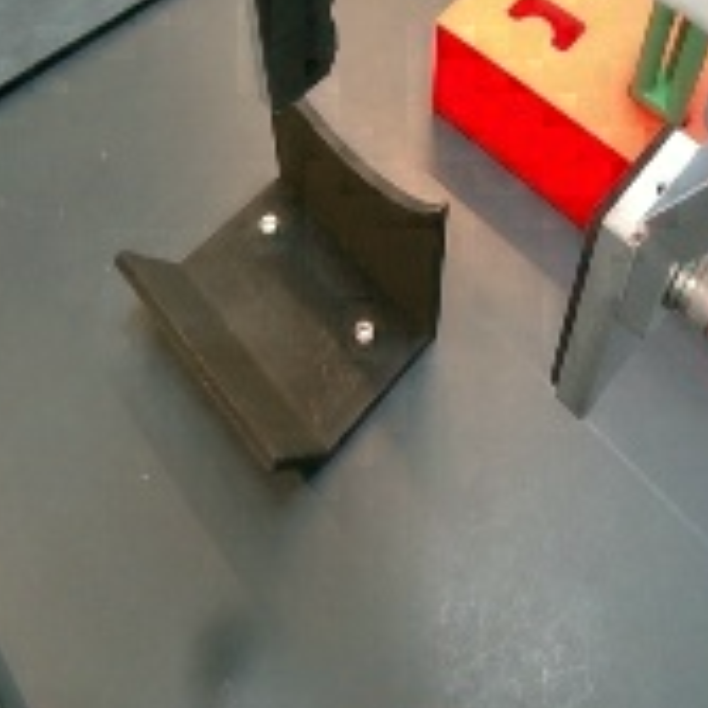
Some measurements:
Is point [582, 646] nearer the camera than point [489, 197] is?
Yes.

Is point [243, 209] in excess of 17cm from the lens?
Yes.

So how far away from us is point [349, 527] in this picture? Roughly is fine.
30cm.

